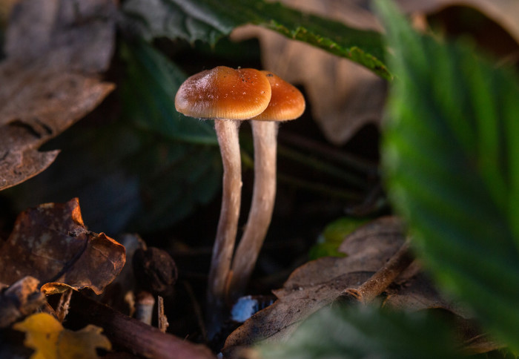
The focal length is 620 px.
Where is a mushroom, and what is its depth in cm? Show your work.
Pixel: (226, 113)
Edge pixels: (210, 335), (226, 68)
Size in the image = sqrt((226 - 210)^2 + (335 - 68)^2) = 267 px
Physical size ≈ 6.0 cm
Distance from the camera = focal length * physical size / size in the image = 620 * 6.0 / 267 = 13.9 cm
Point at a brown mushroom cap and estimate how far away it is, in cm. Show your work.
Pixel: (224, 93)
Edge pixels: (175, 98), (270, 90)
Size in the image = sqrt((270 - 175)^2 + (98 - 90)^2) = 95 px
Physical size ≈ 2.1 cm
Distance from the camera = focal length * physical size / size in the image = 620 * 2.1 / 95 = 13.7 cm
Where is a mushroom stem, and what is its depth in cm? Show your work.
Pixel: (225, 220)
Edge pixels: (210, 337), (233, 121)
Size in the image = sqrt((233 - 210)^2 + (337 - 121)^2) = 217 px
Physical size ≈ 5.5 cm
Distance from the camera = focal length * physical size / size in the image = 620 * 5.5 / 217 = 15.7 cm
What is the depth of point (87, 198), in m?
0.198
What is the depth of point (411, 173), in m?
0.088
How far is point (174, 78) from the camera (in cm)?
19.3
